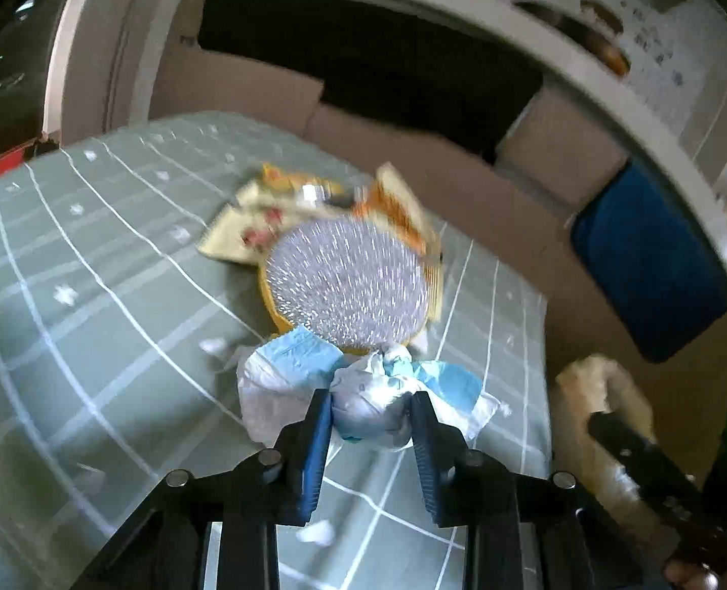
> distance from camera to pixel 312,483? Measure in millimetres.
Approximately 71 mm.
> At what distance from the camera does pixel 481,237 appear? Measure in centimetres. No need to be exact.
The depth is 45 cm.
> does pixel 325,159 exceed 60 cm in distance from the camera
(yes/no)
no
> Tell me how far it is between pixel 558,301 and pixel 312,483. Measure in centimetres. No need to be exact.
Looks like 51 cm.
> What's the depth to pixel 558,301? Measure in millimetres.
449 mm or so.
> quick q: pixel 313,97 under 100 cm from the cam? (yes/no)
yes
